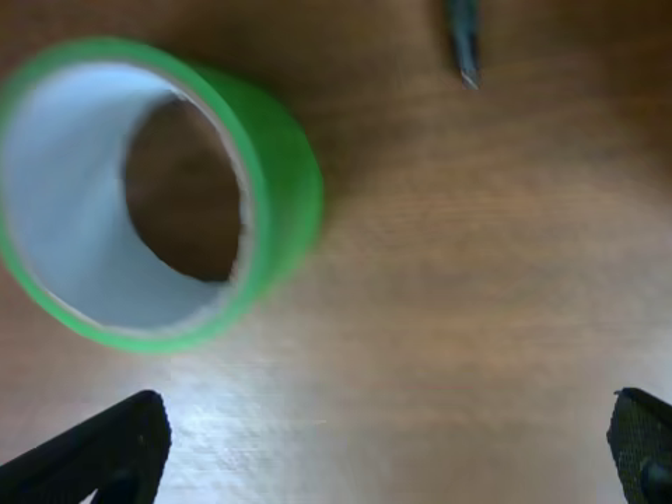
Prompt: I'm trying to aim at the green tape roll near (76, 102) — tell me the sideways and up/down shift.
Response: The in-plane displacement between the gripper axis and the green tape roll near (76, 102) amounts to 9.7 cm to the left and 5.3 cm up.

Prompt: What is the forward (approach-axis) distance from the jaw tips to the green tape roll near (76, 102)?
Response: The remaining forward travel before the fingers are even with the green tape roll near (76, 102) is 7.2 cm.

